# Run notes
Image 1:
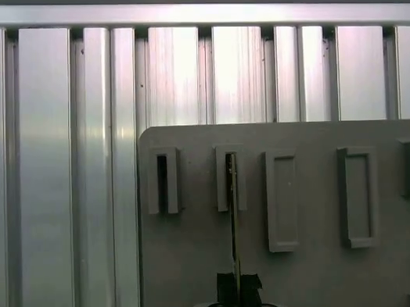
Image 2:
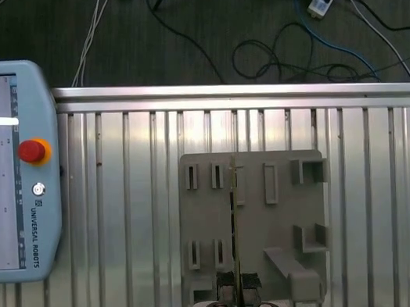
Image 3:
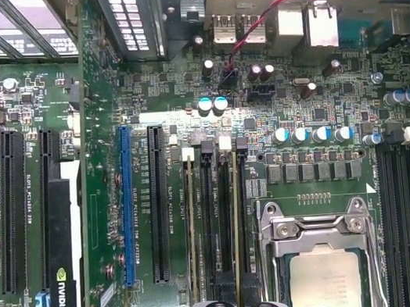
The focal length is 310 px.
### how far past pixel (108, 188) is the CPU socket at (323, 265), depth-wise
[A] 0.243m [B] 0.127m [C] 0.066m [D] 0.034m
D

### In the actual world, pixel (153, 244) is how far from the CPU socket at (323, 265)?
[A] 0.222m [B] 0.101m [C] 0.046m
B

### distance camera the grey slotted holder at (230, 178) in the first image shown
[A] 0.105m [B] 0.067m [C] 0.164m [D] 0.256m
C

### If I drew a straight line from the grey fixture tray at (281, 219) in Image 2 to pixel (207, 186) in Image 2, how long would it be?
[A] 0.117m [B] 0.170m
A

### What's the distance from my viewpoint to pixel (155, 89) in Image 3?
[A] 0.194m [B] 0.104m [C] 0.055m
A

